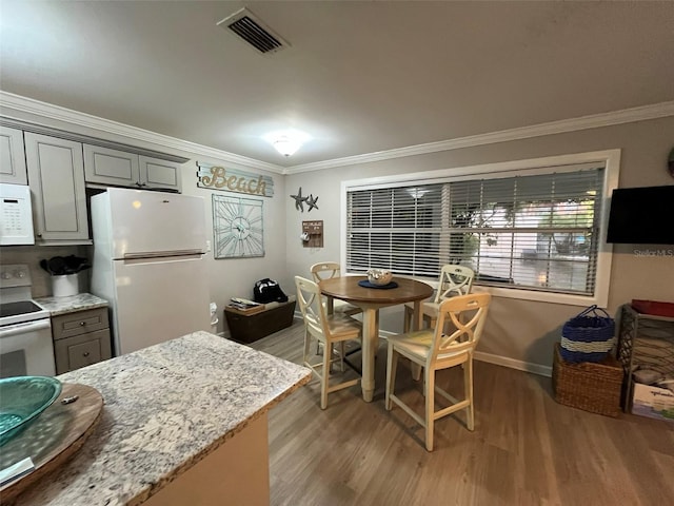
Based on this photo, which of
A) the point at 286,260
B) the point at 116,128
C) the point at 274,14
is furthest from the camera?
the point at 286,260

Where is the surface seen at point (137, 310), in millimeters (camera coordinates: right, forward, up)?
(-1625, 2266, -467)

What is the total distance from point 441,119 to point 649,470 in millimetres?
2726

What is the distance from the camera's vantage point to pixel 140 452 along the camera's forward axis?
633mm

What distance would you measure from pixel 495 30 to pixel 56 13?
2.03m

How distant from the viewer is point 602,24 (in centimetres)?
130

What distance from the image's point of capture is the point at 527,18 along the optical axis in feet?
4.18

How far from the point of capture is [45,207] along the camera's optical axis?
2105 millimetres

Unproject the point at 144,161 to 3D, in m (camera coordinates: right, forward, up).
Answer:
(-1.83, 2.65, 0.87)

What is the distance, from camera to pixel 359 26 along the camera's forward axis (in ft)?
4.37

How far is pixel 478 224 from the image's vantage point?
2.99 m

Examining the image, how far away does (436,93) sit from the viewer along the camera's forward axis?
1949 mm

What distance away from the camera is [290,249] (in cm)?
441

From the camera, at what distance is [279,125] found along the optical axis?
2535 millimetres

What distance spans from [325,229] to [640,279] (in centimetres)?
323

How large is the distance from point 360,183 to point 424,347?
2336 mm

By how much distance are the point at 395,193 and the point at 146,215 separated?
2659mm

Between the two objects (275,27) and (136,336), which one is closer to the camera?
(275,27)

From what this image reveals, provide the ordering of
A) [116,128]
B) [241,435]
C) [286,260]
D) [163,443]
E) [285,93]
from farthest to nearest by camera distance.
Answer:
[286,260]
[116,128]
[285,93]
[241,435]
[163,443]

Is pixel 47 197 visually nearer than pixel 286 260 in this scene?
Yes

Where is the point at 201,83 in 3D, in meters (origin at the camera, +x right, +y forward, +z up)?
(-0.89, 1.83, 1.11)

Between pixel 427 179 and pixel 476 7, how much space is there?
2075 mm
